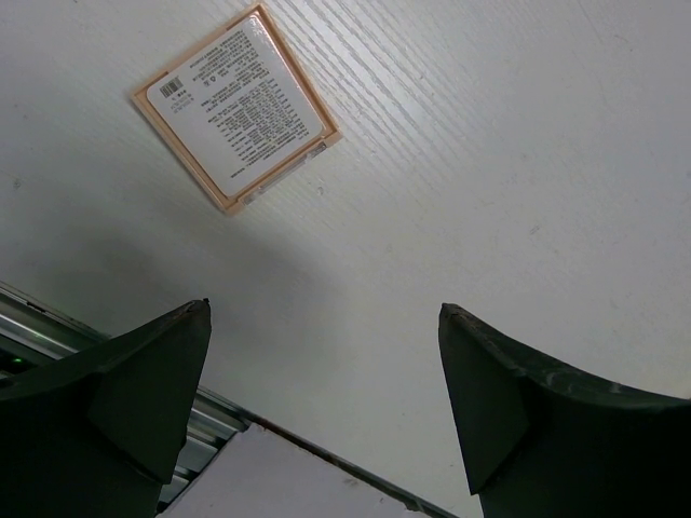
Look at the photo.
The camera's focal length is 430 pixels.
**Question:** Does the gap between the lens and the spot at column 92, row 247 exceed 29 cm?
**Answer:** No.

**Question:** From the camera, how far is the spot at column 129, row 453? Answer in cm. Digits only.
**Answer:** 9.4

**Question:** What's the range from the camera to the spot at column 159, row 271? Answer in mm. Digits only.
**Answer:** 219

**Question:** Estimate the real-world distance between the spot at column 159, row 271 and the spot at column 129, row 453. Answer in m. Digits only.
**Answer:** 0.138

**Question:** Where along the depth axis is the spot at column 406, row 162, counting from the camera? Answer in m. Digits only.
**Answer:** 0.232

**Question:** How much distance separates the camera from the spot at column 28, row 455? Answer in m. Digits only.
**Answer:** 0.064

